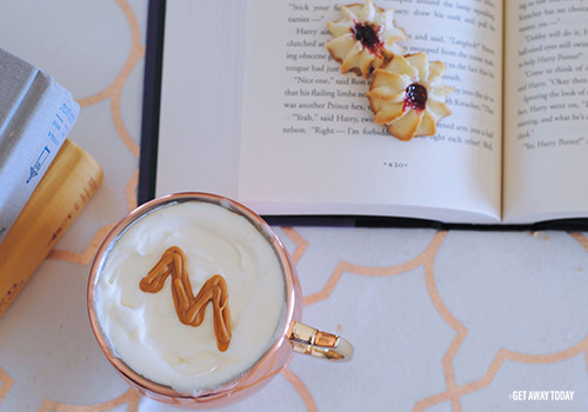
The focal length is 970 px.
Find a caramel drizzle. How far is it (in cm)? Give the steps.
Pixel: (186, 294)
Opposite edges: (156, 263), (229, 330)
Span in pixels = √((229 - 156)² + (330 - 263)²) = 99 px
Real span ≈ 4.1 cm
Depth = focal length · real span / span in pixels = 970 · 4.1 / 99 = 40.2 cm
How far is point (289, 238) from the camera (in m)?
0.487
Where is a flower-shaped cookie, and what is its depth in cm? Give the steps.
Pixel: (409, 95)
Opposite edges: (402, 139), (416, 53)
Span in pixels = √((416 - 402)² + (139 - 53)²) = 87 px
Real span ≈ 4.2 cm
Depth = focal length · real span / span in pixels = 970 · 4.2 / 87 = 46.8 cm
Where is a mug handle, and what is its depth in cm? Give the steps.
Pixel: (319, 343)
Opposite edges: (288, 332), (352, 354)
Span in pixels = √((352 - 288)² + (354 - 332)²) = 68 px
Real span ≈ 2.9 cm
Depth = focal length · real span / span in pixels = 970 · 2.9 / 68 = 41.4 cm
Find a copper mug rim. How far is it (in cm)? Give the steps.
Pixel: (129, 223)
Opposite edges: (101, 347), (275, 237)
Span in pixels = √((275 - 101)² + (347 - 237)²) = 206 px
Real span ≈ 8.7 cm
Depth = focal length · real span / span in pixels = 970 · 8.7 / 206 = 41.0 cm
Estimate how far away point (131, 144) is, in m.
0.494
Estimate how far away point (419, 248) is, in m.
0.488
